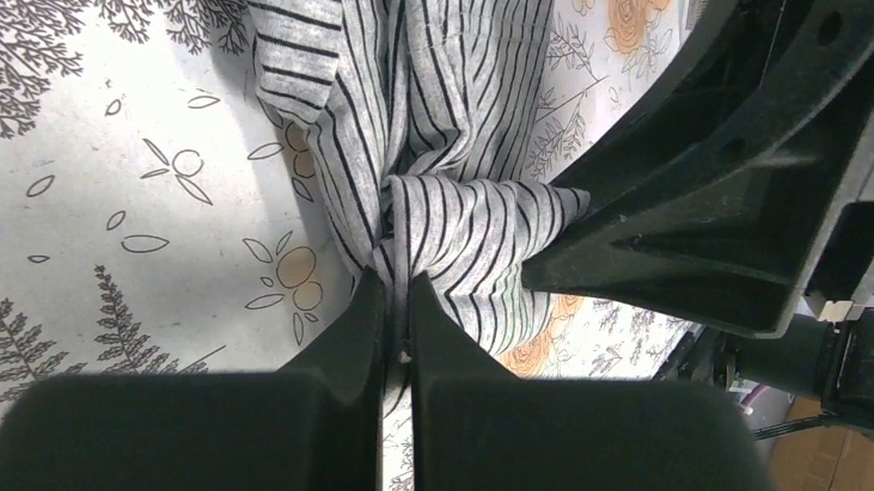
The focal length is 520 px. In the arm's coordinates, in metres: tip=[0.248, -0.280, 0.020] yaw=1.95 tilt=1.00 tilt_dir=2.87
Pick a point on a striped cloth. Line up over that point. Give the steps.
Striped cloth: at (399, 16)
Spot straight below the gripper: (365, 266)
Error right in the image ≈ -0.004 m
Error up in the image ≈ 0.071 m
Image right, in the arm's axes = (cos(yaw), sin(yaw)) = (cos(1.95), sin(1.95)) = (-0.370, 0.929)
Image up, in the arm's axes = (-sin(yaw), cos(yaw)) = (-0.929, -0.370)
Move = error right · image right + error up · image up = -0.004 · (-0.370, 0.929) + 0.071 · (-0.929, -0.370) = (-0.064, -0.030) m
Target = tip + move = (0.248, -0.280) + (-0.064, -0.030) = (0.184, -0.310) m
Distance to move = √((-0.064)² + (-0.030)²) = 0.071 m
Lined up before moving (within 0.02 m)? 0.071 ≥ 0.02, so no
